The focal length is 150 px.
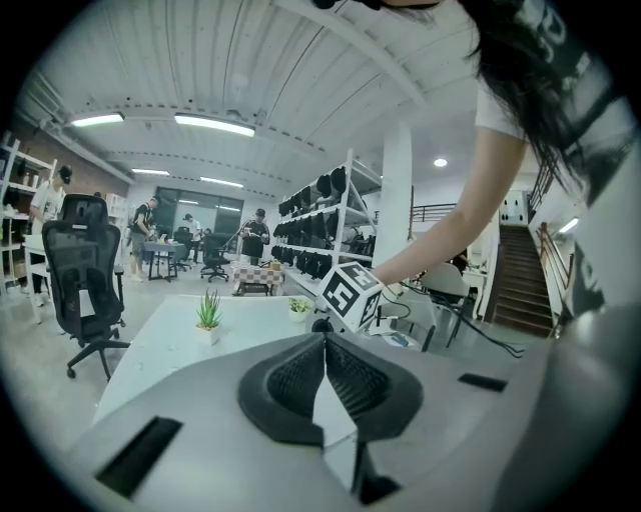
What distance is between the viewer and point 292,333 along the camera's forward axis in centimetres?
42.7

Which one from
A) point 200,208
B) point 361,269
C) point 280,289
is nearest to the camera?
point 361,269

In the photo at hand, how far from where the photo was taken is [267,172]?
3.750m

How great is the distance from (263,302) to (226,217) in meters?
5.579

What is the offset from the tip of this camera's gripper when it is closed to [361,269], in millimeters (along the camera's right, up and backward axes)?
(57, 33, -134)

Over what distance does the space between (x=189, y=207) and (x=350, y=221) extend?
223.29 inches

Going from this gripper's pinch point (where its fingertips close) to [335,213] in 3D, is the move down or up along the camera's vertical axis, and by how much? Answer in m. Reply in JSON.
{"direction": "up", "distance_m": 0.449}

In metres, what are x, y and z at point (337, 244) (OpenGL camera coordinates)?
(0.139, 0.113, -1.333)

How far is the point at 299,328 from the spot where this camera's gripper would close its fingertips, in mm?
406

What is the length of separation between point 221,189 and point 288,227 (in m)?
4.409

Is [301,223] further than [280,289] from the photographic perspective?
No

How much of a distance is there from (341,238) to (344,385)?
129.1cm

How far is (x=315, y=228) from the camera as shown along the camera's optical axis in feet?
5.084

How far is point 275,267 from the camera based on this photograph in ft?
7.038

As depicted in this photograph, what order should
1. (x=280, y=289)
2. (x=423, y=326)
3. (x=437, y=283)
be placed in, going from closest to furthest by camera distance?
1. (x=423, y=326)
2. (x=437, y=283)
3. (x=280, y=289)

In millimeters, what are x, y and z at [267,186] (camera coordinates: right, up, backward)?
(-1822, 2415, -4705)

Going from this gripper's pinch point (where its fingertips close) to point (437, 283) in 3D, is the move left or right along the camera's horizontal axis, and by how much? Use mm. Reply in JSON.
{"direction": "right", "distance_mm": 1116}

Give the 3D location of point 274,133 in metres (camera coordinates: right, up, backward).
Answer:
(-0.800, 2.137, -2.108)

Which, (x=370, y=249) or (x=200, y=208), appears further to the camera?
(x=200, y=208)

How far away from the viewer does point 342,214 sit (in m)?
1.314

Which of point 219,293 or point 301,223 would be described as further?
point 219,293

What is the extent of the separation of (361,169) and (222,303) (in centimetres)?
162.2

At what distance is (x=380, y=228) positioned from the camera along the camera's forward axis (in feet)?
4.920

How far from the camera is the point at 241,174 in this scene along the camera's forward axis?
3.871 m

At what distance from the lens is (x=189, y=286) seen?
7.871 ft

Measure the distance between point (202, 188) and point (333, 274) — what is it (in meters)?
6.411

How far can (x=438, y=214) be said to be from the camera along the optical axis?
557.5 centimetres
